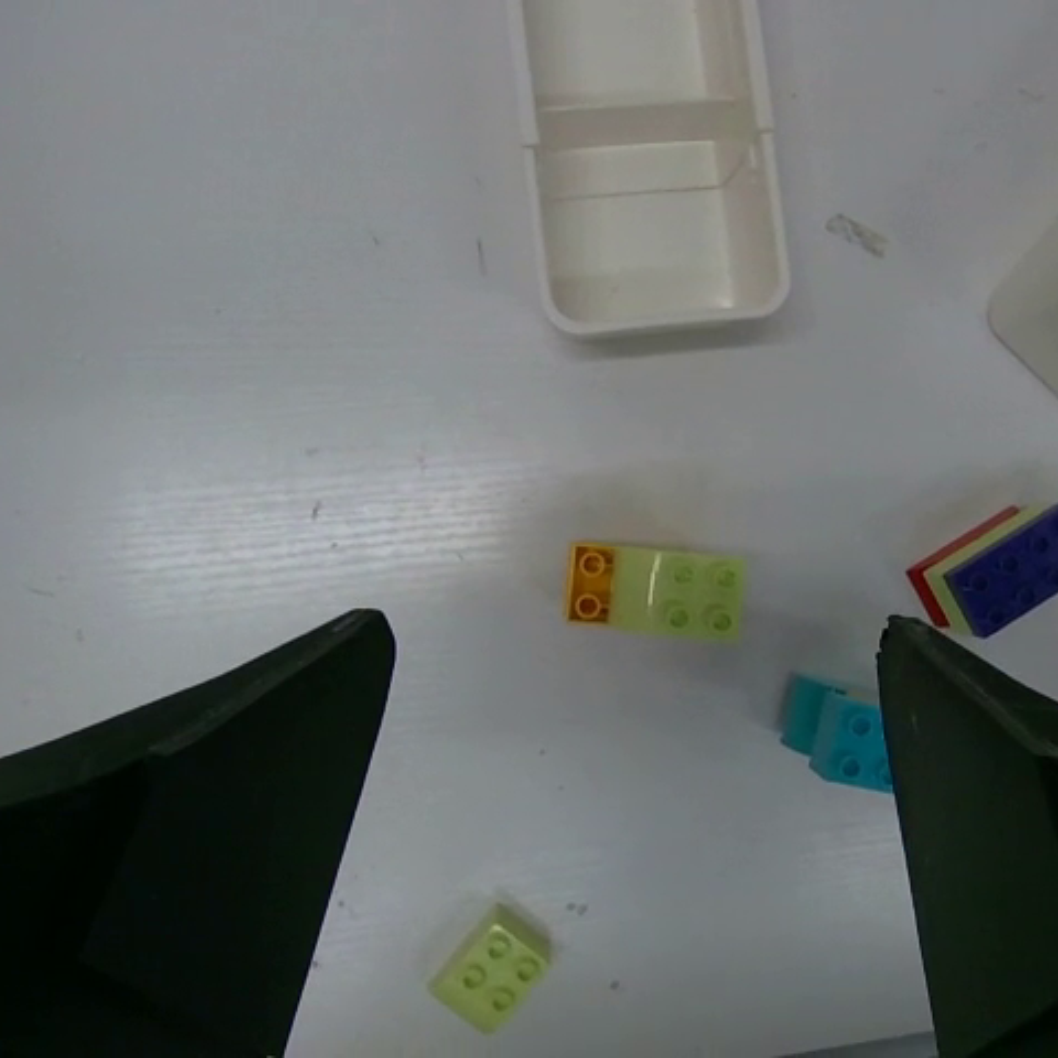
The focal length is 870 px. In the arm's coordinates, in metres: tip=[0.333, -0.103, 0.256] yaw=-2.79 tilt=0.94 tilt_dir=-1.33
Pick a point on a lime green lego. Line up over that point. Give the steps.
Lime green lego: at (490, 975)
Going straight down, the gripper lands at: (565, 600)
Offset right in the picture ≈ -0.028 m
Offset up in the picture ≈ -0.161 m
Picture right, in the arm's axes = (cos(yaw), sin(yaw)) = (cos(-2.79), sin(-2.79)) = (-0.939, -0.344)
Picture up, in the arm's axes = (-sin(yaw), cos(yaw)) = (0.344, -0.939)
Move = offset right * picture right + offset up * picture up = -0.028 * (-0.939, -0.344) + (-0.161) * (0.344, -0.939) = (-0.029, 0.161) m
New position = tip + move = (0.333, -0.103) + (-0.029, 0.161) = (0.304, 0.058) m
Distance to move = sqrt((-0.029)^2 + 0.161^2) = 0.164 m
Lined up to begin with (within 0.02 m)? 0.164 >= 0.02, so no
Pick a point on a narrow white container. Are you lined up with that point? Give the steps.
Narrow white container: at (646, 104)
Going straight down, the gripper lands at: (565, 600)
Offset right in the picture ≈ 0.031 m
Offset up in the picture ≈ 0.206 m
Picture right, in the arm's axes = (cos(yaw), sin(yaw)) = (cos(-2.79), sin(-2.79)) = (-0.939, -0.344)
Picture up, in the arm's axes = (-sin(yaw), cos(yaw)) = (0.344, -0.939)
Move = offset right * picture right + offset up * picture up = 0.031 * (-0.939, -0.344) + 0.206 * (0.344, -0.939) = (0.042, -0.204) m
New position = tip + move = (0.333, -0.103) + (0.042, -0.204) = (0.375, -0.307) m
Distance to move = sqrt(0.042^2 + (-0.204)^2) = 0.208 m
Lined up (within 0.02 m)? 0.208 >= 0.02, so no
